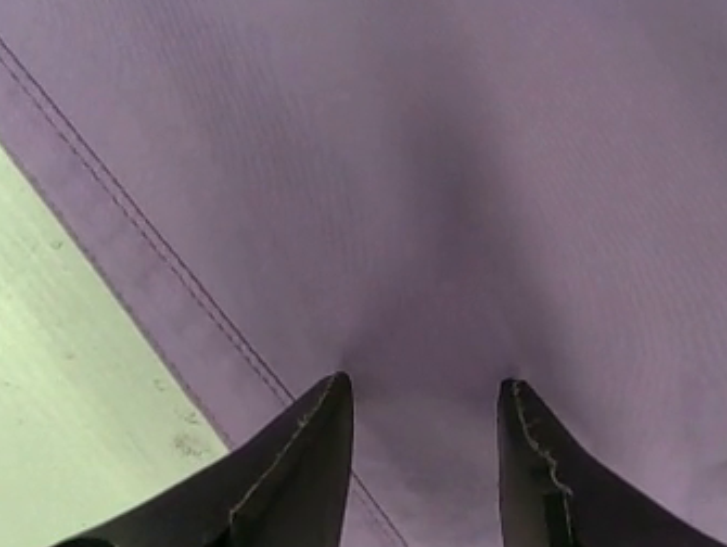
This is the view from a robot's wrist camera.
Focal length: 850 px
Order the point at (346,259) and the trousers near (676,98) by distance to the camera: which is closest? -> The trousers near (676,98) is the nearer one.
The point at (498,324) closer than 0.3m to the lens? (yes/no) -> Yes
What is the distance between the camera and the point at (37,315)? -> Maybe 174mm.
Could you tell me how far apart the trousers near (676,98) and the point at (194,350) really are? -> Roughly 100mm.
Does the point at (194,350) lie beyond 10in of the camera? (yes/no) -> No
